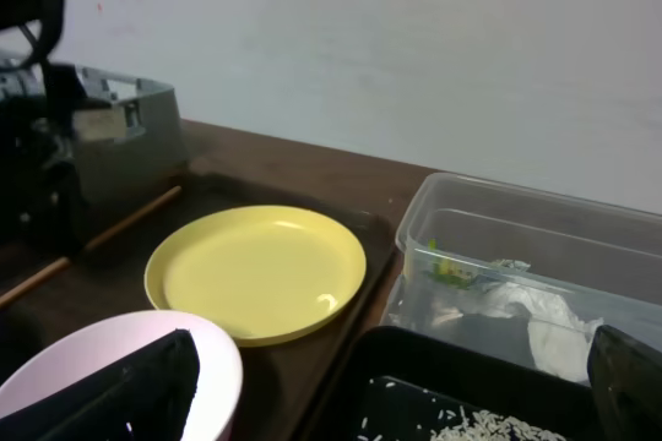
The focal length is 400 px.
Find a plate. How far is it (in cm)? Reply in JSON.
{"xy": [259, 268], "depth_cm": 36.8}
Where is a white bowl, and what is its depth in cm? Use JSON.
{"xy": [117, 336], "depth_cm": 24.1}
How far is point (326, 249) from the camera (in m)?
0.398
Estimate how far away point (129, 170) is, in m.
0.477
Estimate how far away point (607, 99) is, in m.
0.513
